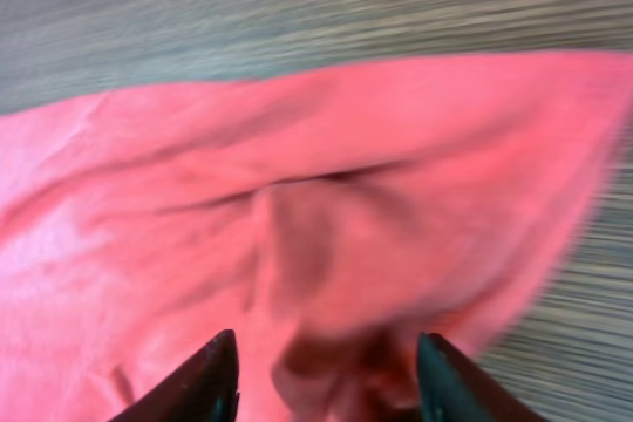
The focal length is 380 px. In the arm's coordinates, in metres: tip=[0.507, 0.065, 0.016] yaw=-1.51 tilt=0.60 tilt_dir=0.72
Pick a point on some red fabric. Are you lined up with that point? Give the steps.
Red fabric: pixel (331, 210)
Spot straight below the gripper: (366, 325)
Gap right in the image ≈ -0.012 m
Gap up in the image ≈ 0.036 m
Image right, in the arm's axes = (cos(yaw), sin(yaw)) = (cos(-1.51), sin(-1.51)) = (0.061, -0.998)
Image up, in the arm's axes = (-sin(yaw), cos(yaw)) = (0.998, 0.061)
Move = gap right × image right + gap up × image up = -0.012 × (0.061, -0.998) + 0.036 × (0.998, 0.061) = (0.035, 0.014) m
Target = tip + move = (0.507, 0.065) + (0.035, 0.014) = (0.542, 0.079) m
Length of the move = √(0.035² + 0.014²) = 0.038 m
Lined up (within 0.02 m)? 0.038 ≥ 0.02, so no
